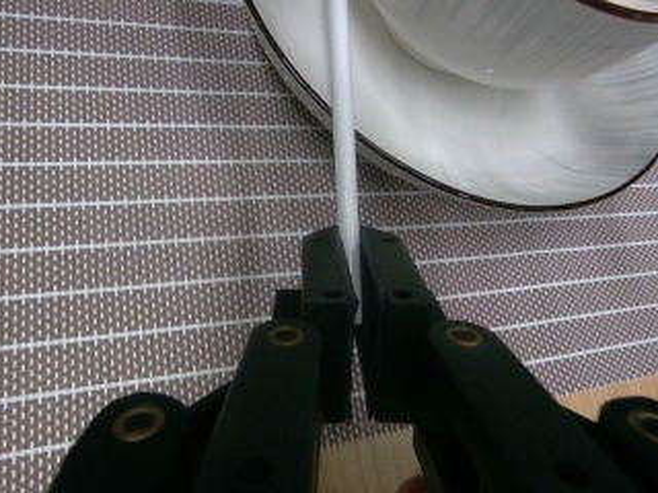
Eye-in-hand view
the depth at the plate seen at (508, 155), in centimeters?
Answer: I'd say 16.8 centimeters.
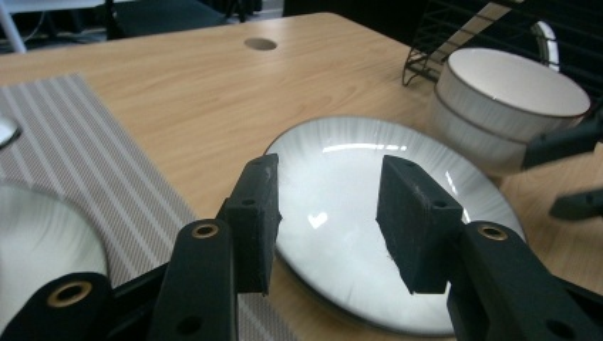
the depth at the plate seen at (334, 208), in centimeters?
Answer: I'd say 23.0 centimeters.
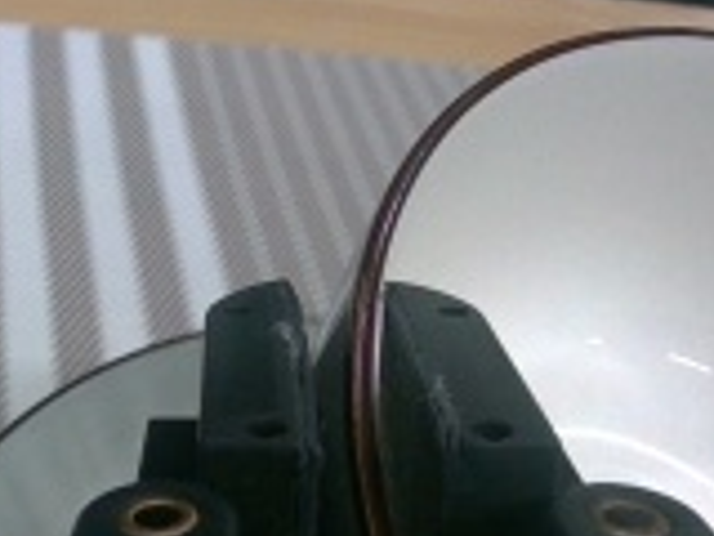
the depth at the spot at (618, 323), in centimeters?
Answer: I'd say 16.8 centimeters.
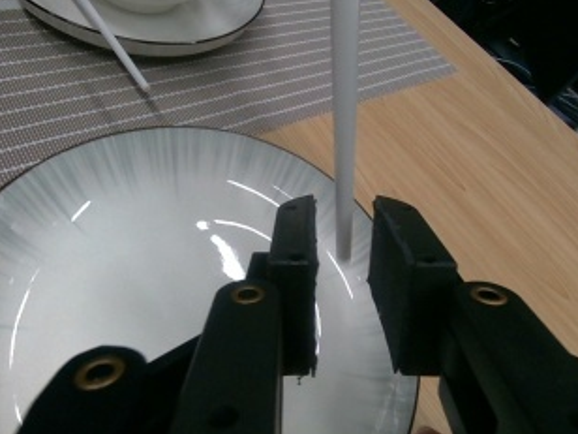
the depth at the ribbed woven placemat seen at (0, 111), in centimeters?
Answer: I'd say 22.4 centimeters.
